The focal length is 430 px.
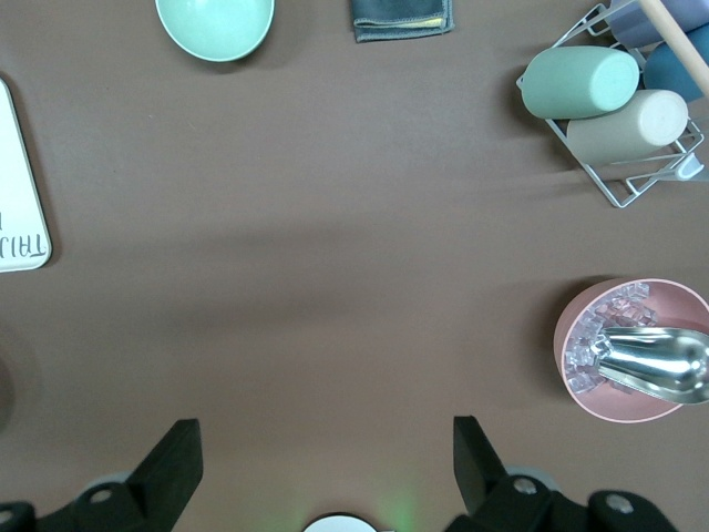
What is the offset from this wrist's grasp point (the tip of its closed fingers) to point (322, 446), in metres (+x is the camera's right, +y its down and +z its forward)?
(-0.043, 0.220, 0.507)

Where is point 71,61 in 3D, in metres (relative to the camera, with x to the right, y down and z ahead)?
(-0.368, -0.266, 0.547)

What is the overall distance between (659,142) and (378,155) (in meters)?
0.311

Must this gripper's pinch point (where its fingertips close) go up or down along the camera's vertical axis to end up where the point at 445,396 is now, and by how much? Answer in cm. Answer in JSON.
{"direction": "down", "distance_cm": 13.6}

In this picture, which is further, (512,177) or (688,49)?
(512,177)

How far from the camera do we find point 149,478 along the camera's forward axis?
11.3cm

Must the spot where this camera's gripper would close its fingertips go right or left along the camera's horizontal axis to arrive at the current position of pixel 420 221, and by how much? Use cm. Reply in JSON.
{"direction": "right", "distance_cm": 9.8}

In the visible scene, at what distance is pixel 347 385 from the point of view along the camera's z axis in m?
0.647

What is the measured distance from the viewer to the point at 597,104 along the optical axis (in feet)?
1.366

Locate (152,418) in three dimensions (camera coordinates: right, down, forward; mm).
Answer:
(-318, 234, 661)

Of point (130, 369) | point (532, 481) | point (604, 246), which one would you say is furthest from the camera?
point (130, 369)

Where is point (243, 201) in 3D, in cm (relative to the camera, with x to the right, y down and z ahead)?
(-15.6, -9.1, 58.6)

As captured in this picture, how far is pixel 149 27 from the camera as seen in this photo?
53.8 centimetres

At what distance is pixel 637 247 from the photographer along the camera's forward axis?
59.7cm

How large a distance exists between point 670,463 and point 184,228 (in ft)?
2.714

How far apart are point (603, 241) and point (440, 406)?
335 millimetres

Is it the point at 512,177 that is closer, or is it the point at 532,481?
the point at 532,481

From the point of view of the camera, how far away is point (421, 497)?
691 millimetres

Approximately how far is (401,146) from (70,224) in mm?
471

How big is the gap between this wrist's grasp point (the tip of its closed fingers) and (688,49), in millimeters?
443

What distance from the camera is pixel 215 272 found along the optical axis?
0.608m

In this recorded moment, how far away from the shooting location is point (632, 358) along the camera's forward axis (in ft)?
1.844

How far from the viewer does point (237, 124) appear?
564 mm

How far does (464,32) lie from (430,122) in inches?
4.56

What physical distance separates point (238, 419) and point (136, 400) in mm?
159

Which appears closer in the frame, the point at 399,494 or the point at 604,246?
the point at 604,246

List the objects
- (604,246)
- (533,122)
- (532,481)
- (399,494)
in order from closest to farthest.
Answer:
(532,481) < (533,122) < (604,246) < (399,494)
